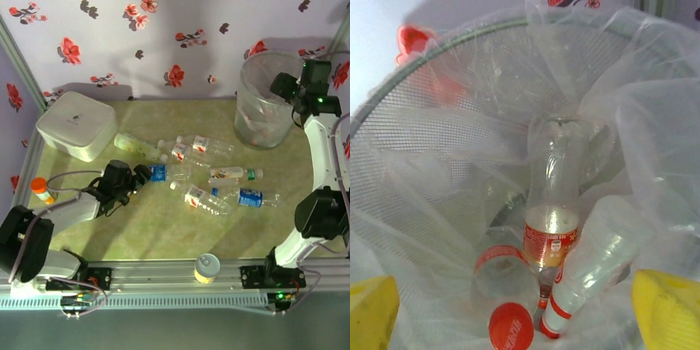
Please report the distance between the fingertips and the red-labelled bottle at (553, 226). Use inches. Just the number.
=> 7.4
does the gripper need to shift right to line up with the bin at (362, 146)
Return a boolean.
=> False
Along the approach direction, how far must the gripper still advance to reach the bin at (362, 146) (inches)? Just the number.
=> 6.2
